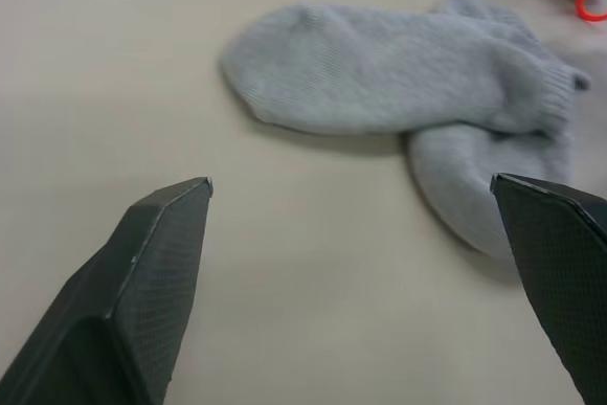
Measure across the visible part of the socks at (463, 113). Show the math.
Actual span ≈ 14.3 cm
Edges: (285, 7), (568, 176)
Span in the image = √((568 − 285)² + (176 − 7)²) = 330 px
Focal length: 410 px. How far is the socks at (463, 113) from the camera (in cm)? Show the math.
Distance = focal length × actual span ÷ span in the image = 410 × 14.3 ÷ 330 = 17.8 cm
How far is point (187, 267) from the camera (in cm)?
8.1
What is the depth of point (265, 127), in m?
0.157
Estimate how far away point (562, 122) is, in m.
0.176
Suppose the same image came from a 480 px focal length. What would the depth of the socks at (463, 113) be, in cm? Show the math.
Distance = focal length × actual span ÷ span in the image = 480 × 14.3 ÷ 330 = 20.8 cm
